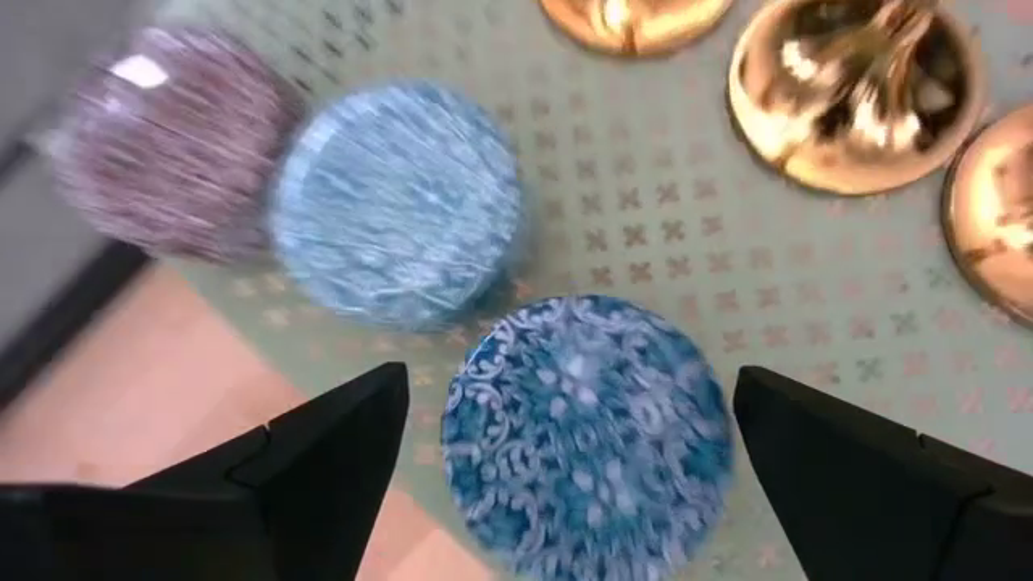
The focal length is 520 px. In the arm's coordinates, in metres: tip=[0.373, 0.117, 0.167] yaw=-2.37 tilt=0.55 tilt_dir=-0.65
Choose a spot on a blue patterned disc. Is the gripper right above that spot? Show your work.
Blue patterned disc: pixel (585, 428)
Spot straight below the gripper: (569, 386)
Error right in the image ≈ 0.003 m
Error up in the image ≈ -0.008 m
Image right, in the arm's axes = (cos(yaw), sin(yaw)) = (cos(-2.37), sin(-2.37)) = (-0.717, -0.697)
Image up, in the arm's axes = (-sin(yaw), cos(yaw)) = (0.697, -0.717)
Move = error right × image right + error up × image up = 0.003 × (-0.717, -0.697) + (-0.008) × (0.697, -0.717) = (-0.008, 0.004) m
New position = tip + move = (0.373, 0.117) + (-0.008, 0.004) = (0.365, 0.121) m
Length of the move = √((-0.008)² + 0.004²) = 0.009 m
Lined up (within 0.02 m)? 0.009 < 0.02, so yes
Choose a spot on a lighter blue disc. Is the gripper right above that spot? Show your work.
Lighter blue disc: pixel (396, 204)
Spot straight below the gripper: (569, 386)
Error right in the image ≈ -0.040 m
Error up in the image ≈ 0.042 m
Image right, in the arm's axes = (cos(yaw), sin(yaw)) = (cos(-2.37), sin(-2.37)) = (-0.717, -0.697)
Image up, in the arm's axes = (-sin(yaw), cos(yaw)) = (0.697, -0.717)
Move = error right × image right + error up × image up = -0.040 × (-0.717, -0.697) + 0.042 × (0.697, -0.717) = (0.058, -0.002) m
New position = tip + move = (0.373, 0.117) + (0.058, -0.002) = (0.431, 0.115) m
Length of the move = √(0.058² + (-0.002)²) = 0.058 m
Lined up (within 0.02 m)? 0.058 ≥ 0.02, so no
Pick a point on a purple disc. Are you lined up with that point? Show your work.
Purple disc: pixel (175, 154)
Spot straight below the gripper: (569, 386)
Error right in the image ≈ -0.101 m
Error up in the image ≈ 0.059 m
Image right, in the arm's axes = (cos(yaw), sin(yaw)) = (cos(-2.37), sin(-2.37)) = (-0.717, -0.697)
Image up, in the arm's axes = (-sin(yaw), cos(yaw)) = (0.697, -0.717)
Move = error right × image right + error up × image up = -0.101 × (-0.717, -0.697) + 0.059 × (0.697, -0.717) = (0.114, 0.028) m
New position = tip + move = (0.373, 0.117) + (0.114, 0.028) = (0.487, 0.145) m
Length of the move = √(0.114² + 0.028²) = 0.117 m
Lined up (within 0.02 m)? 0.117 ≥ 0.02, so no
